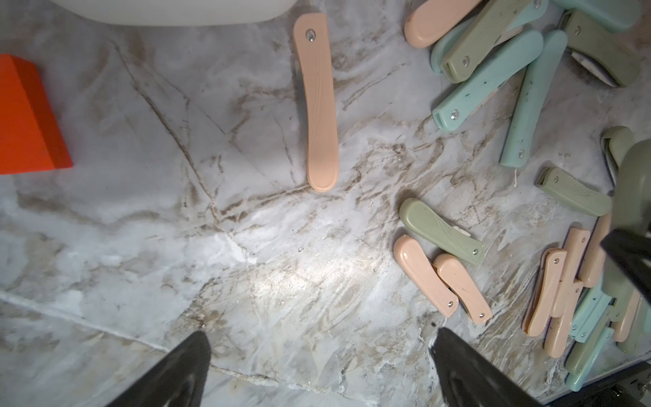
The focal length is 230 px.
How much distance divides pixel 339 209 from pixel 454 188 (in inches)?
4.12

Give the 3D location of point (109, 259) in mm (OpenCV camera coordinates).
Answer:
(-136, 29, 146)

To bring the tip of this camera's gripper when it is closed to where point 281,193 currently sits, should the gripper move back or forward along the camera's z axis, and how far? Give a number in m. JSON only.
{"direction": "forward", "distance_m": 0.067}

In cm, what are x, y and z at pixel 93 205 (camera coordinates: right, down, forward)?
(-13.7, -0.3, 13.7)

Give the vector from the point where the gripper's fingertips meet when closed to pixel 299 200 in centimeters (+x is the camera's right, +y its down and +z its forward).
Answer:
(-1.6, -5.7, 7.1)

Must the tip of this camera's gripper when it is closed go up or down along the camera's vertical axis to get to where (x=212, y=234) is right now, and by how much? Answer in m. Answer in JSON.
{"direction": "up", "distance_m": 0.036}

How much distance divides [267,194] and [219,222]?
1.45 inches

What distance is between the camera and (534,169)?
212 millimetres

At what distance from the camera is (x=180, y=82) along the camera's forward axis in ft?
0.435

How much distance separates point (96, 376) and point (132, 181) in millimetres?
138

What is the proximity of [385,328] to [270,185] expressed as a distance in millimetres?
166

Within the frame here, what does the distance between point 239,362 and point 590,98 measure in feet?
1.238

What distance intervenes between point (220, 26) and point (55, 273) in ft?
0.565

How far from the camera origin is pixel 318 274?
185 mm

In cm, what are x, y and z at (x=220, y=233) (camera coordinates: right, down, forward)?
(-7.0, 1.5, 15.9)

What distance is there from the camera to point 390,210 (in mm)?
187

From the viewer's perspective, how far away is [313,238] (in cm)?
17.6

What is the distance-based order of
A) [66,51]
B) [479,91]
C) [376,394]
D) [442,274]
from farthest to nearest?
[376,394], [442,274], [479,91], [66,51]

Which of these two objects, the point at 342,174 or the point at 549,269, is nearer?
the point at 342,174

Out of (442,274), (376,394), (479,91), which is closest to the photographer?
(479,91)

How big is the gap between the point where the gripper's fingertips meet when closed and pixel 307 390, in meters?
0.159

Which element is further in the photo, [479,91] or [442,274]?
[442,274]

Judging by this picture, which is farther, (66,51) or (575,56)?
(575,56)

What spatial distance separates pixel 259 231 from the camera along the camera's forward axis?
6.50 inches

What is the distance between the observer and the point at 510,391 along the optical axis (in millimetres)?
62

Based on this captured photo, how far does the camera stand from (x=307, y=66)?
0.138m

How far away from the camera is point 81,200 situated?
135 mm
